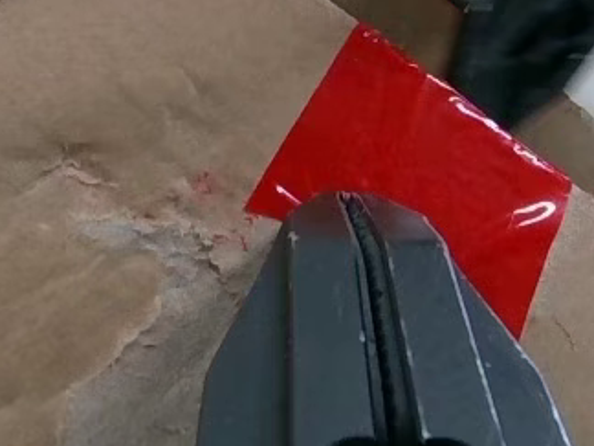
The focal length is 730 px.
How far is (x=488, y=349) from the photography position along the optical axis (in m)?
0.068

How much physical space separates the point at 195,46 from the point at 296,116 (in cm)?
2.0

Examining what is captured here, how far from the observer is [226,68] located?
11.7 cm

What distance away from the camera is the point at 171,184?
0.353ft

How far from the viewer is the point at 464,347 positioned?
0.067 metres

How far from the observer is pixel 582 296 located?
116 mm

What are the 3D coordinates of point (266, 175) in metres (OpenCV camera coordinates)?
(-0.005, -0.008, 0.113)

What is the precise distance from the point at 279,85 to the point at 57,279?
47mm

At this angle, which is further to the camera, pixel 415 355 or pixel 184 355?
pixel 184 355

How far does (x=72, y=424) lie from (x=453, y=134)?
73 mm

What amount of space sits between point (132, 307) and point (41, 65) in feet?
0.135

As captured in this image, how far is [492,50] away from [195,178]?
0.202 ft

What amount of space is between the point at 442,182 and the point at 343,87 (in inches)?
0.91

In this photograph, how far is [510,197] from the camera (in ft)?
0.385

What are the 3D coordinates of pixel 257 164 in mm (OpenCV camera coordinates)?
(-6, -9, 113)

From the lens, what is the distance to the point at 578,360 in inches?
4.41

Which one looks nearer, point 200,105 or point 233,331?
point 233,331

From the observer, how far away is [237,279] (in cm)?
10.3

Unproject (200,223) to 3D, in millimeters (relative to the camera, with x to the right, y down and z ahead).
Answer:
(-14, 0, 106)

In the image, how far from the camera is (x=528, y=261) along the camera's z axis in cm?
11.5
